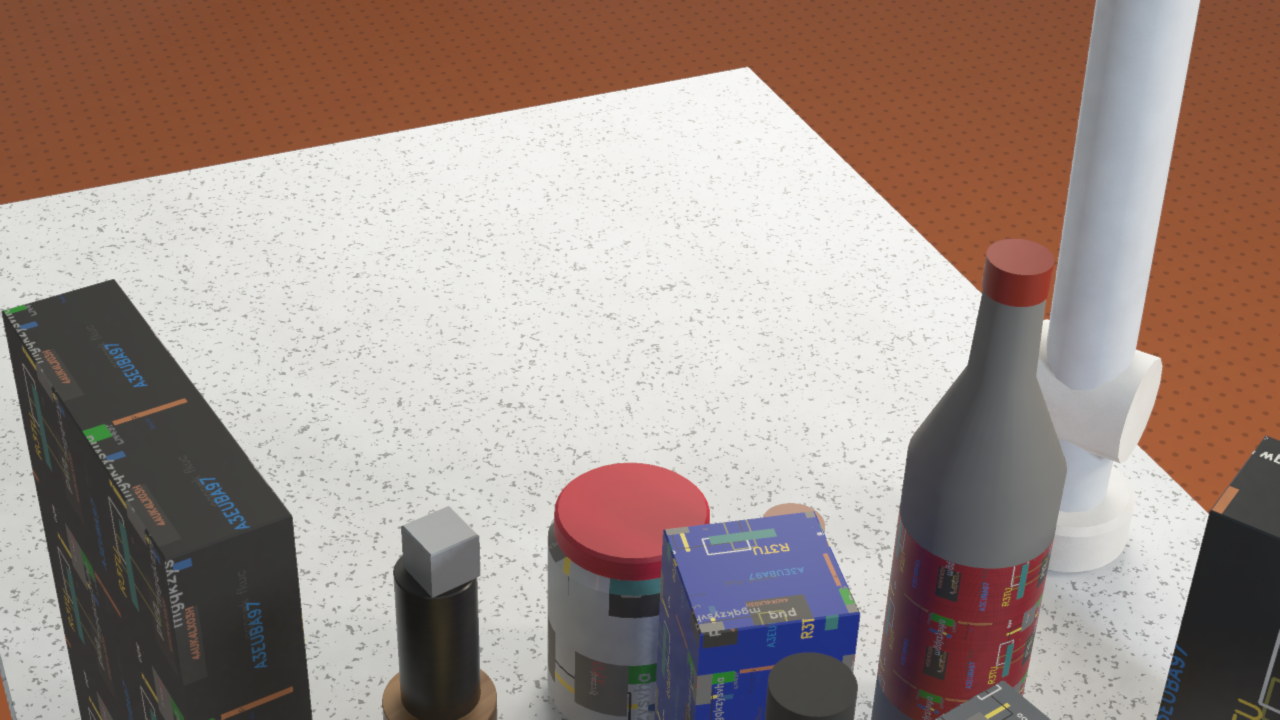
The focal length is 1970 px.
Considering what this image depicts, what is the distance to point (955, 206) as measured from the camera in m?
3.132

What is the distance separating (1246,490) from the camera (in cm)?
90.1

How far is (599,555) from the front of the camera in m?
0.973

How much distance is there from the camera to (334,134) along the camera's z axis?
3.266 metres

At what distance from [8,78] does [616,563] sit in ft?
8.911

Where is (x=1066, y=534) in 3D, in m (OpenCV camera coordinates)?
(0.247, 0.101, 1.141)

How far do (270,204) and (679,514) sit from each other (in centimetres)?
59.4

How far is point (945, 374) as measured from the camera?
132.1 cm

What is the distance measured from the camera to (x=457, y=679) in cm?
95.7

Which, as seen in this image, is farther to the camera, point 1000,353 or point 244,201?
point 244,201

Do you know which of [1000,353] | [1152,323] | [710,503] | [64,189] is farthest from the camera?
[64,189]

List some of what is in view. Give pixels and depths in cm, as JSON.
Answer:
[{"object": "bottle", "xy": [976, 510], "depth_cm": 91.4}, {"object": "jar", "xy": [611, 586], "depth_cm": 97.9}]

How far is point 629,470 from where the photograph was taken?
40.41 inches

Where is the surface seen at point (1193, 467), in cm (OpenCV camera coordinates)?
(73.2, 14.2, 260.4)

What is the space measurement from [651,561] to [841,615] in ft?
0.552

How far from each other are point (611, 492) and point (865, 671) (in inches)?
7.54

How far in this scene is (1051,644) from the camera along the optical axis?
3.648ft

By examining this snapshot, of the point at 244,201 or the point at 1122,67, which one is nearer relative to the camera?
the point at 1122,67
